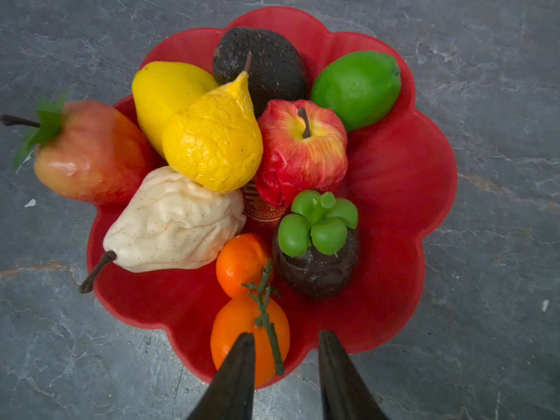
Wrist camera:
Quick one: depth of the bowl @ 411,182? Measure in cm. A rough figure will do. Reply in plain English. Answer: Estimated at 17 cm.
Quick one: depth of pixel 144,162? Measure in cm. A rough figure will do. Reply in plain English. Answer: Estimated at 16 cm.
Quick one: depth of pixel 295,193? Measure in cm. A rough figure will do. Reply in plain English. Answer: Estimated at 15 cm.
